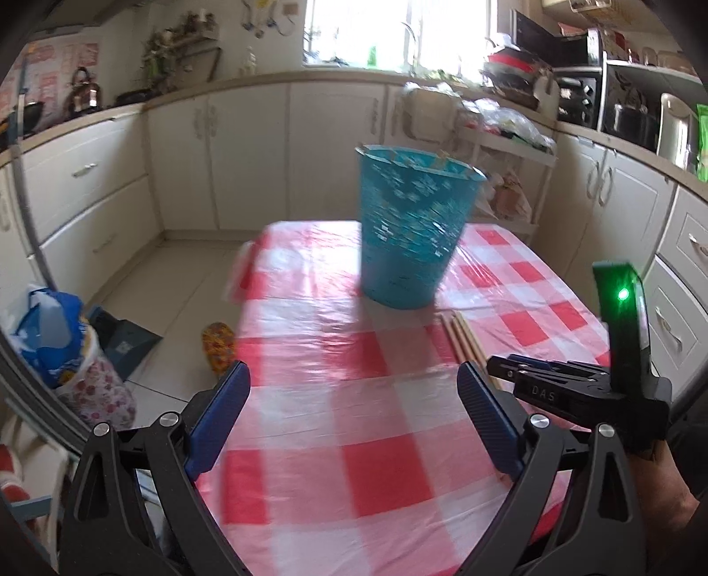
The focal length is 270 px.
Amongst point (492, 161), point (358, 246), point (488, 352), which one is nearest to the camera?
point (488, 352)

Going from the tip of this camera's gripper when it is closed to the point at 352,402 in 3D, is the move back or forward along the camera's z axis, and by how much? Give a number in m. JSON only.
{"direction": "forward", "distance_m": 0.077}

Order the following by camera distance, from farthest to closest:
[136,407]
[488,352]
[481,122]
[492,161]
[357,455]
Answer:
[492,161]
[481,122]
[136,407]
[488,352]
[357,455]

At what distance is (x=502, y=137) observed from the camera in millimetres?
644

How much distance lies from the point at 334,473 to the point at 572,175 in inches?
47.01

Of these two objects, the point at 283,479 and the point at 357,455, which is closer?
the point at 283,479

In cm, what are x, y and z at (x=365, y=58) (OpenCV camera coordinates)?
(7.4, -129.2, 113.3)

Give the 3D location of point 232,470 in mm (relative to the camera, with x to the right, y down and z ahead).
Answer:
(-83, 125, 144)

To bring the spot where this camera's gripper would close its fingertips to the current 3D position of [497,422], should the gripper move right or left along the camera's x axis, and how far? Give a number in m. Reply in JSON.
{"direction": "right", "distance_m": 0.049}

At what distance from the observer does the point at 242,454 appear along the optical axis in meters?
0.16

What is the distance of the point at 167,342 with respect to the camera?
0.74m

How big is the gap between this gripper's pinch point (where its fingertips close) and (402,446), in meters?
0.10

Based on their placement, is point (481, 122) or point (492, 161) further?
point (492, 161)

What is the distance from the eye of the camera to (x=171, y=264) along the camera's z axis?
1.08 metres

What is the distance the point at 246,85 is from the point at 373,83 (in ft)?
1.64

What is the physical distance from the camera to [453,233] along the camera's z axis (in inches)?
9.97

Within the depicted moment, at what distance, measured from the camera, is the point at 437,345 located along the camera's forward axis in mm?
266

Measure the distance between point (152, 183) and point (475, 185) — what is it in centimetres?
145.5

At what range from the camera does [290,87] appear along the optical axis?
81.9 centimetres

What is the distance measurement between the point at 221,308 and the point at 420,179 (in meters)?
0.88

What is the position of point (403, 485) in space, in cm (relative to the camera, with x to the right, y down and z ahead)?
(3.5, 13.7, 15.1)

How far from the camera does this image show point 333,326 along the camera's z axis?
0.910 feet

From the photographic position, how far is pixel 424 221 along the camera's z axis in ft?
0.78

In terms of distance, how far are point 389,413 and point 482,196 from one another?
0.84 metres

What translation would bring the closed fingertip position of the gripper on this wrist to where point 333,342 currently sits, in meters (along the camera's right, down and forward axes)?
(-0.018, 0.017, 0.128)

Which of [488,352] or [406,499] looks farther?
[488,352]
